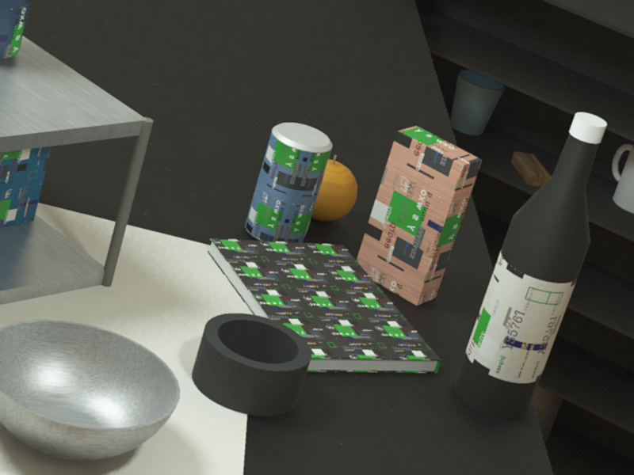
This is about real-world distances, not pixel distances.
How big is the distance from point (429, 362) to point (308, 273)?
0.17 metres

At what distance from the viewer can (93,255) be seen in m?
1.89

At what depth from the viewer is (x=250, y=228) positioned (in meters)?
2.02

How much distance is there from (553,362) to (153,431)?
1.79 m

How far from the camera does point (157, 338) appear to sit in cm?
177.0

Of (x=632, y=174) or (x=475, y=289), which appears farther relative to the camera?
(x=632, y=174)

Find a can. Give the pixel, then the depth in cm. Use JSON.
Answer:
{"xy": [288, 184], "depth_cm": 198.6}

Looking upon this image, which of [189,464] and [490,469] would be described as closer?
[189,464]

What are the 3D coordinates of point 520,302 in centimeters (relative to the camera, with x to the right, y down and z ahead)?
(19.0, 6.1, 176.6)

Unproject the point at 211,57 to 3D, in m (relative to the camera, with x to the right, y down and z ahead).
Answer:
(-0.140, -0.238, 2.496)

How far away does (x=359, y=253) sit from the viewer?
6.614 ft

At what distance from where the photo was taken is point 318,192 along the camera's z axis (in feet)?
6.62

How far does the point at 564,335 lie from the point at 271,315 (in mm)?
1569

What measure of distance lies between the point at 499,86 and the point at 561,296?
1.50 metres

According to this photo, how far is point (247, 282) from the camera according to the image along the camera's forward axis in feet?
6.21

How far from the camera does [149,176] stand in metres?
2.10

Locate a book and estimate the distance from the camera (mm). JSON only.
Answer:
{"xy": [324, 305], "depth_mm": 1892}

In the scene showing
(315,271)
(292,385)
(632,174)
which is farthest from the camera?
(632,174)

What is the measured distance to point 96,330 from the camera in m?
1.63
